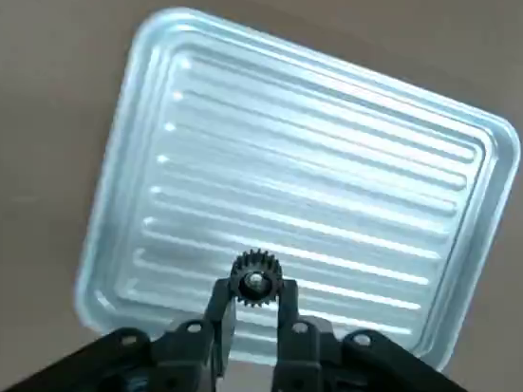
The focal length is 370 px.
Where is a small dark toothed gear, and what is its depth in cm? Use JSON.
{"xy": [254, 281], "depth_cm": 14.6}
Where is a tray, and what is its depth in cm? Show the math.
Location: (304, 175)
Edge pixels: (103, 160), (486, 256)
Size in pixels = √((486 − 103)² + (256 − 160)²) = 395 px
Actual size ≈ 25.5 cm
Depth = focal length × actual size ÷ size in pixels = 370 × 25.5 ÷ 395 = 23.9 cm
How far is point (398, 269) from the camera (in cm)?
25.4
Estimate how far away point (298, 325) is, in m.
0.110
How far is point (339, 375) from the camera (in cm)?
9.9
